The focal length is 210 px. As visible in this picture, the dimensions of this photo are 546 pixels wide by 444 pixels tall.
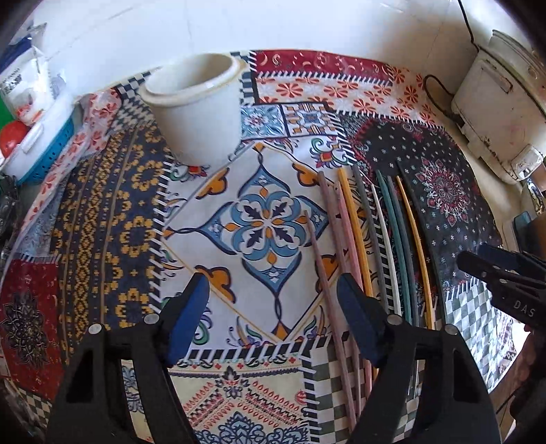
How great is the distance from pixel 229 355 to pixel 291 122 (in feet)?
0.821

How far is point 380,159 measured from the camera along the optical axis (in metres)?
0.222

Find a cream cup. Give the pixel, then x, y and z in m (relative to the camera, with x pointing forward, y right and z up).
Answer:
(199,108), at (0.141, -0.056, 0.087)

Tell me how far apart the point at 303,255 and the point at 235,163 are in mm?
113

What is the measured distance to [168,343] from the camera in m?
0.060

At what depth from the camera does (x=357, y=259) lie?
16.9cm

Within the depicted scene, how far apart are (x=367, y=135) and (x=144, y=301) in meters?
0.305

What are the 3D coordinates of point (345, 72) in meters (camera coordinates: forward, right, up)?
(0.284, 0.125, 0.255)

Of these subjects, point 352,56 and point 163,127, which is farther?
point 352,56

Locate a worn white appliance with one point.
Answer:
(497, 101)

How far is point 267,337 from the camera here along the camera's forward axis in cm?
14.6

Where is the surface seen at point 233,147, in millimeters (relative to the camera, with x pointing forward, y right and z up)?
(209, -41, 77)

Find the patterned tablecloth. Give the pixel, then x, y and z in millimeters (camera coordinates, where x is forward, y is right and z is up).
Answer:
(109, 223), at (176, -173, -2)

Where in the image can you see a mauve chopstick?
[327,292]

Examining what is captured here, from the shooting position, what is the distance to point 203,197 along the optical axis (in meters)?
0.192

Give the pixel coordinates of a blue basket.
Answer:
[50, 150]

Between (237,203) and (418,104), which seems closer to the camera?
(237,203)

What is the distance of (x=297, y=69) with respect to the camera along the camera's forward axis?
0.282 metres

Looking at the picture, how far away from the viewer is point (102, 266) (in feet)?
0.516

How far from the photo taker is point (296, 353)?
14.1 cm

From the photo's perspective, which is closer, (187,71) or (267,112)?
(187,71)

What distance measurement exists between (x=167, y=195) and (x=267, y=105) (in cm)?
17.0
